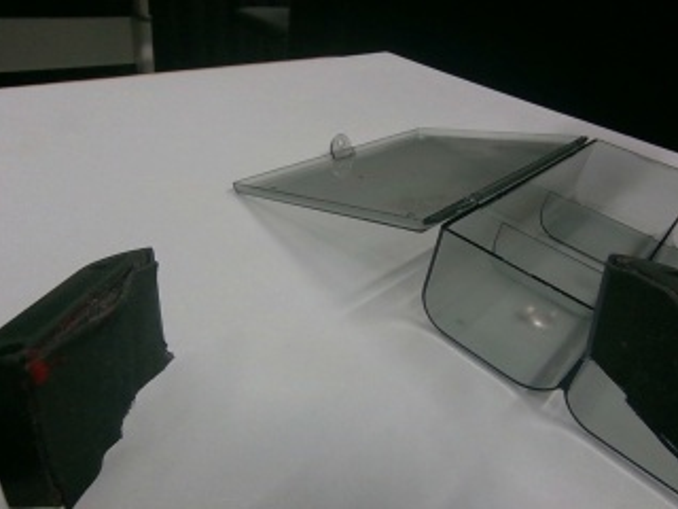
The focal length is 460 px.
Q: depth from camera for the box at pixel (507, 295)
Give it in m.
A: 0.158
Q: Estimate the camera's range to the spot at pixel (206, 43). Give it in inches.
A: 75.6
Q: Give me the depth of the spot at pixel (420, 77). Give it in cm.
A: 53.3
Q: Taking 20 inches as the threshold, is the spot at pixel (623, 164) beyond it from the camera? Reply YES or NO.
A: NO
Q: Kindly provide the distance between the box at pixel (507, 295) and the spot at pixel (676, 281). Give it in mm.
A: 77
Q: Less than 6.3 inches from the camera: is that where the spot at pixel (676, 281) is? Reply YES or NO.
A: YES
